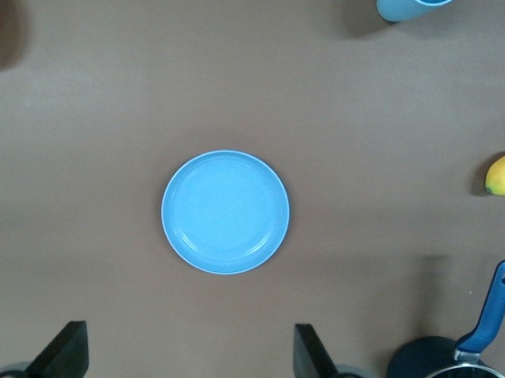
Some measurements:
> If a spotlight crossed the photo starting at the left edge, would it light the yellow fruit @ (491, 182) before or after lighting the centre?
After.
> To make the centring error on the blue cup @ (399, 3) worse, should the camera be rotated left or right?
Left.
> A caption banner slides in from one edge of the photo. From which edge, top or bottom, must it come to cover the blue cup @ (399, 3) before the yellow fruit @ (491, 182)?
Top.
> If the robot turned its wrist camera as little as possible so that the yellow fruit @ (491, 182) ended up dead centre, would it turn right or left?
Right.
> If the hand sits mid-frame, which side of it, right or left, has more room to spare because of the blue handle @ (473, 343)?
Left.
